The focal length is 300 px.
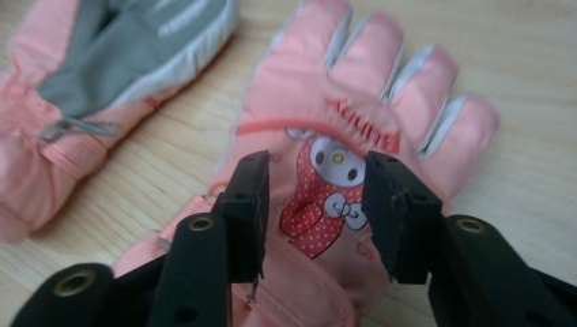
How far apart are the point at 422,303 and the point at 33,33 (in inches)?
9.76

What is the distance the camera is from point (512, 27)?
176mm

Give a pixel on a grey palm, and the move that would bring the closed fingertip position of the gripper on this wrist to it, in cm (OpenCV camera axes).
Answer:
(102,61), offset (-11.6, -6.5, 5.7)

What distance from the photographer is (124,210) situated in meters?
0.161

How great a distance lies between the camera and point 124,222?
158 millimetres

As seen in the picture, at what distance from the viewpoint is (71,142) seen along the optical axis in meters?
0.155

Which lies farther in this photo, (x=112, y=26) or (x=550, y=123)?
(x=112, y=26)

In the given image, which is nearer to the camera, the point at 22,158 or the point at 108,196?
the point at 22,158

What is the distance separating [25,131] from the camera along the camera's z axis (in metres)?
0.149

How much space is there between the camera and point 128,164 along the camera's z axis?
175 mm

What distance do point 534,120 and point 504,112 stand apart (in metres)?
0.014

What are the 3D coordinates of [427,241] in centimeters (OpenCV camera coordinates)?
(3.4, 1.9, 7.1)

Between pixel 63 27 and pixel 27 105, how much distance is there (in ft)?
0.167

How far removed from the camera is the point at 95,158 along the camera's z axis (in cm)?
16.6

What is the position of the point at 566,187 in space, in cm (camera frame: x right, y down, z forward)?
(12.5, 1.1, 13.1)

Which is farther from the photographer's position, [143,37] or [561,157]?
[143,37]

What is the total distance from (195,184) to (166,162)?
0.025m

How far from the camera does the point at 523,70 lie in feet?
0.531
